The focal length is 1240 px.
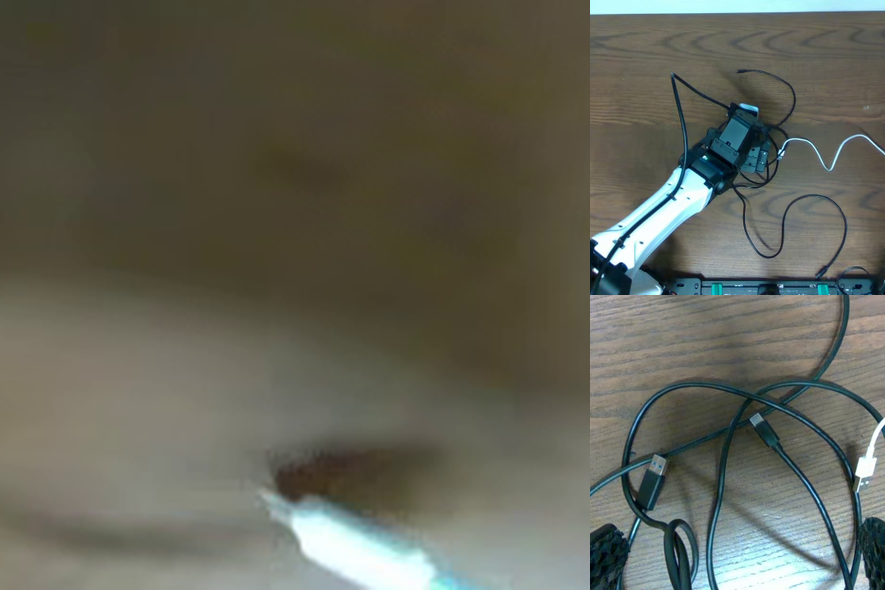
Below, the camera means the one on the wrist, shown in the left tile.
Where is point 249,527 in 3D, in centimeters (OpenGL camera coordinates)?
(-0.7, -3.1, -16.8)

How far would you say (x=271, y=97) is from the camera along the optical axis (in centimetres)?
16.6

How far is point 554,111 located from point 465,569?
58 millimetres

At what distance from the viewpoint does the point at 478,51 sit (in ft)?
0.533

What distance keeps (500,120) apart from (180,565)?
0.071 m

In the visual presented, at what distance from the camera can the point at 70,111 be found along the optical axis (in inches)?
6.68

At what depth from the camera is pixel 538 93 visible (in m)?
0.162

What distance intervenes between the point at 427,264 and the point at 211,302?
0.093 feet

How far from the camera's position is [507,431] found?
16.3cm

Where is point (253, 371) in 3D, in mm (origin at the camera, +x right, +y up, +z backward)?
(-6, -10, -167)

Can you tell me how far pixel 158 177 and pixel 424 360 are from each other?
4.2 cm

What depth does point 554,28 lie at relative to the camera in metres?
0.161

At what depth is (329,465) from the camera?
0.166m

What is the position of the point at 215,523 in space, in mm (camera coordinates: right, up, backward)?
(-11, -30, -169)

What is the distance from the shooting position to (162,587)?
0.170 meters

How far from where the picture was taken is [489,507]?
0.164 metres
